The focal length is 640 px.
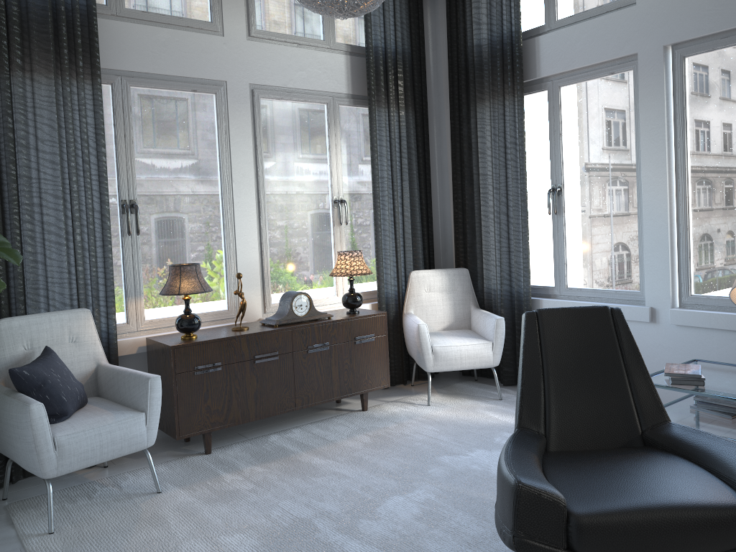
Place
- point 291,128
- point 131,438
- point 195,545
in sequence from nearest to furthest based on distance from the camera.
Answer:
point 195,545, point 131,438, point 291,128

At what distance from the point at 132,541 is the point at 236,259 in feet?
6.06

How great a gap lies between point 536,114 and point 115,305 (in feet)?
9.62

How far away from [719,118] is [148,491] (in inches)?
135

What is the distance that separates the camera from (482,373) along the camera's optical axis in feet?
15.4

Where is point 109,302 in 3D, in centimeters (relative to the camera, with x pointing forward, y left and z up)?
(335, 136, -27)

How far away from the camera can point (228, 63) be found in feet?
12.8

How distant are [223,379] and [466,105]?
2609 millimetres

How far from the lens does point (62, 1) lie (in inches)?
126

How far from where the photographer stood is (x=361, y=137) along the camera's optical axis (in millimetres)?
4554

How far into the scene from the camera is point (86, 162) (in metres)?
3.29

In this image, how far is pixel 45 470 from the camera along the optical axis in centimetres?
254

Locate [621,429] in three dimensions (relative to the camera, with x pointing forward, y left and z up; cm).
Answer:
(227, -90, -64)

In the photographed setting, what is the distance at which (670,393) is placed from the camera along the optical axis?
3659 millimetres

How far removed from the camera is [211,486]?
2.93 meters

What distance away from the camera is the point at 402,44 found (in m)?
4.61

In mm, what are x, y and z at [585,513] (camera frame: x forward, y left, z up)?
(1744, -595, -721)

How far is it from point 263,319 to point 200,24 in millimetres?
1825

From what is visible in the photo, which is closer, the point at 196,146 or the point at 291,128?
the point at 196,146

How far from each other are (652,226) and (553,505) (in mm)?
2396

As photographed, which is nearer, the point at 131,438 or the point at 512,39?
the point at 131,438

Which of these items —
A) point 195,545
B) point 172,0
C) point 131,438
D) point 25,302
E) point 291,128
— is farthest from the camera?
point 291,128

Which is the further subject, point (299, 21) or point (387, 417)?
point (299, 21)
